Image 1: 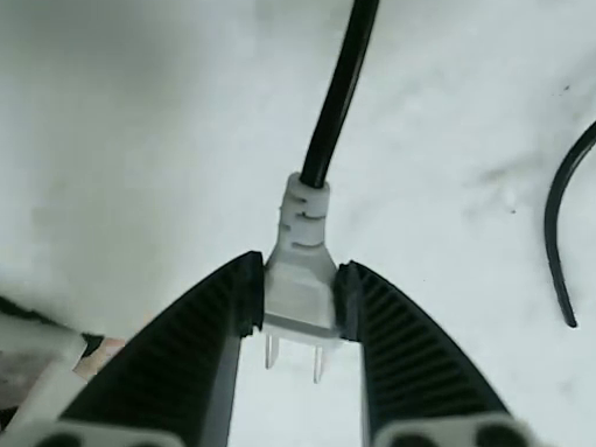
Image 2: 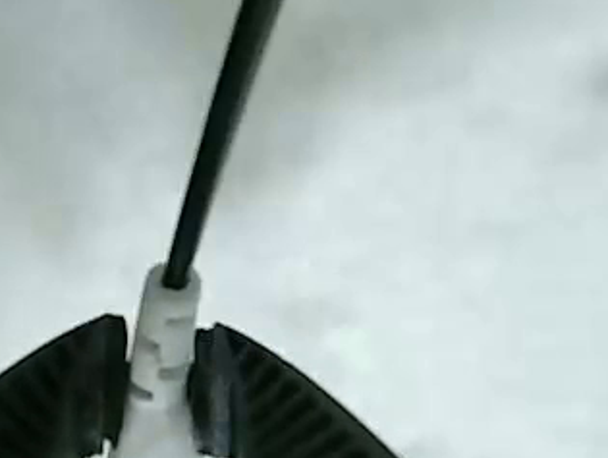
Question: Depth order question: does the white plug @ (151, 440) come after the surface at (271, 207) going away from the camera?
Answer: No.

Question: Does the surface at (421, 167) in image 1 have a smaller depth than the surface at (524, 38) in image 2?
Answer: No.

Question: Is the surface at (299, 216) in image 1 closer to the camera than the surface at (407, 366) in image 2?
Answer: Yes.

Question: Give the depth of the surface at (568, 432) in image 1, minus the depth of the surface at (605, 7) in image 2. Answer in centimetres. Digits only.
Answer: 12.4

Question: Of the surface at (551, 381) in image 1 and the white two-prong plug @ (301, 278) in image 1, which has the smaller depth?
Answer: white two-prong plug @ (301, 278) in image 1

